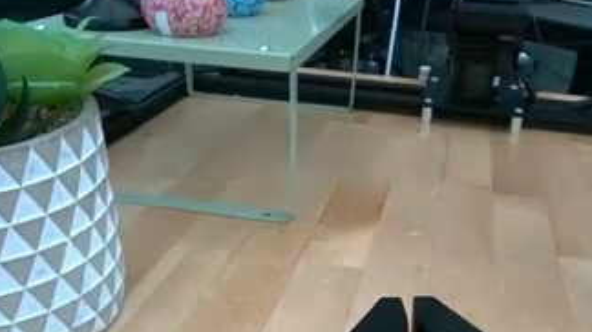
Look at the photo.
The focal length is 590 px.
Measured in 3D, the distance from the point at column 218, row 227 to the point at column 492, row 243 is 8.3 in.
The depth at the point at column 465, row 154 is 24.0 in.
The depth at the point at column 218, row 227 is 18.1 in.
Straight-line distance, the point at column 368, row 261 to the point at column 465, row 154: 9.7 in.
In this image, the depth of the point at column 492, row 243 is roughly 17.3 in.
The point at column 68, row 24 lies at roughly 18.4 in from the camera.
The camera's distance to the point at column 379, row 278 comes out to 15.5 in.
